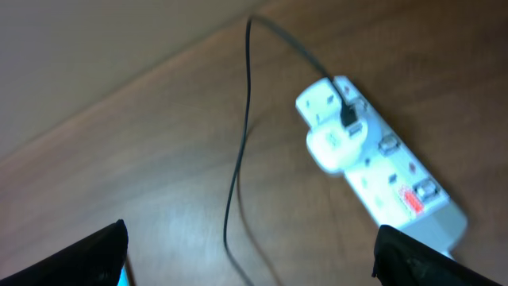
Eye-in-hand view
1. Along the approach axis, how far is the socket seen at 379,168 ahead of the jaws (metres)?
approx. 0.148 metres
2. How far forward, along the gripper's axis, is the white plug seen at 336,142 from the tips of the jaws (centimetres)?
approx. 15.1 centimetres
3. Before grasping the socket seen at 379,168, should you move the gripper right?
yes
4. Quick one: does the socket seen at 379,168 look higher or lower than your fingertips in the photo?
higher
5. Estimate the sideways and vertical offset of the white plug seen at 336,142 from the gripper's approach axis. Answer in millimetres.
right 79 millimetres and down 30 millimetres
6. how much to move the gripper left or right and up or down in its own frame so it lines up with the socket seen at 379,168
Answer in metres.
right 0.125 metres and down 0.057 metres
